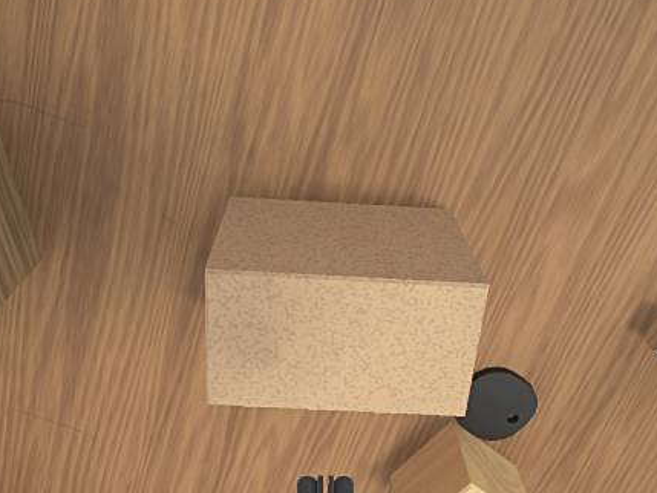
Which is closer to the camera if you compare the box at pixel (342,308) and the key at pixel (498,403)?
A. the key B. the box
B. the box
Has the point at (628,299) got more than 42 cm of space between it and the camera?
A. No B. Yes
A. No
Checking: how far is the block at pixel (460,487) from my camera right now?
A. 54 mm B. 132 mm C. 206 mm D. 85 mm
C. 206 mm
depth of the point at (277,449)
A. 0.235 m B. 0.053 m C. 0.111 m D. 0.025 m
A. 0.235 m
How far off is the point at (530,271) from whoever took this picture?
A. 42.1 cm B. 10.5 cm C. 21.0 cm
C. 21.0 cm
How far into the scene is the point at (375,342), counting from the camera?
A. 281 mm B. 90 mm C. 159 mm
C. 159 mm
